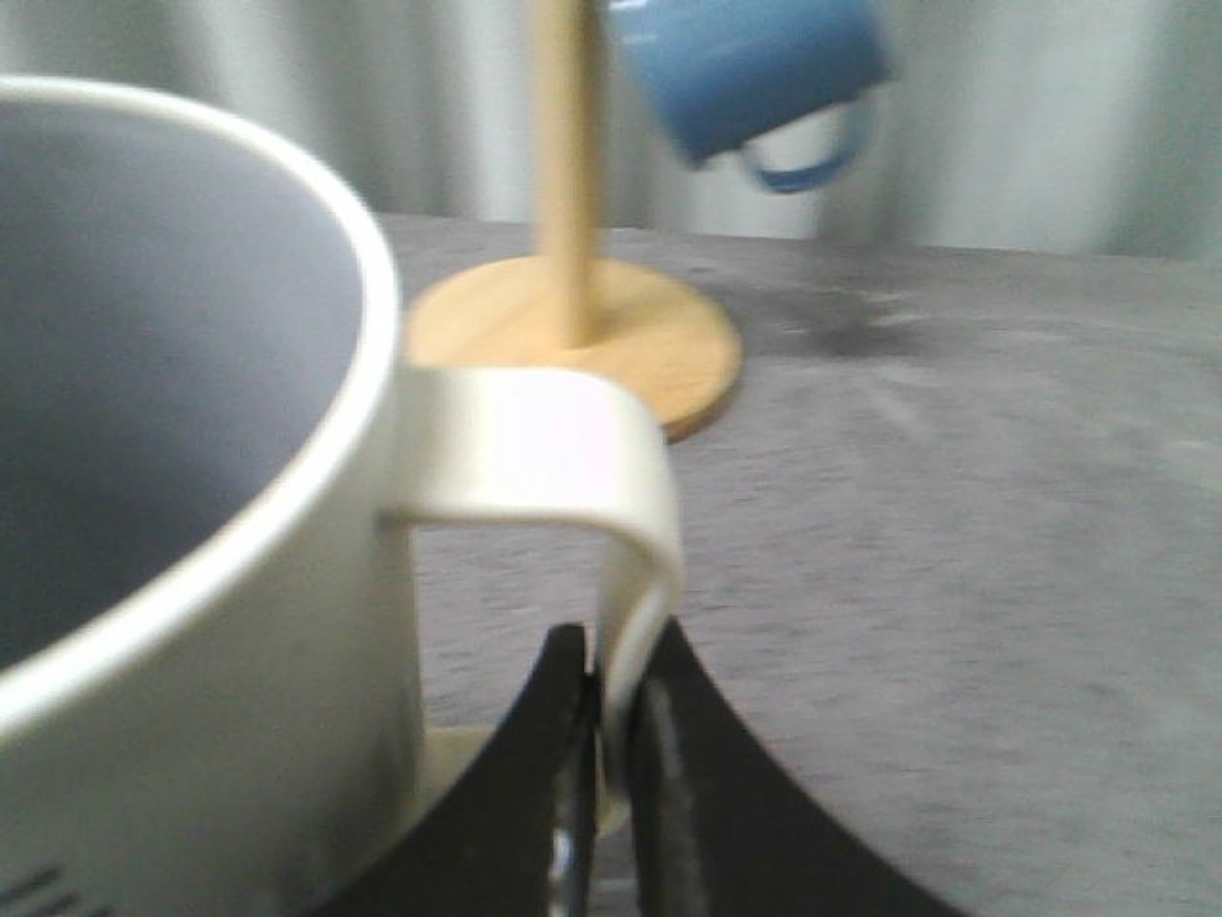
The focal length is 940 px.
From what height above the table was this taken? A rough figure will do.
The camera is at 20 cm.
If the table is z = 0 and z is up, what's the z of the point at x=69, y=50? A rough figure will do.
It's 7 cm up.
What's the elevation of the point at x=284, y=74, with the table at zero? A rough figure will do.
Its height is 6 cm.
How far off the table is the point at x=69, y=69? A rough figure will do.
Its height is 6 cm.
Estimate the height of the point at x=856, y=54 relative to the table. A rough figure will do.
It's 13 cm up.
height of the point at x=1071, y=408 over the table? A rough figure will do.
It's 0 cm up.
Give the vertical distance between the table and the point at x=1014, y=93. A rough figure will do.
It's 6 cm up.
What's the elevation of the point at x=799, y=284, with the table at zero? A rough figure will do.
Its height is 0 cm.
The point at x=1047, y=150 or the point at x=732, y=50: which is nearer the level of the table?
The point at x=1047, y=150 is lower.
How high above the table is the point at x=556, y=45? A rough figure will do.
It's 12 cm up.
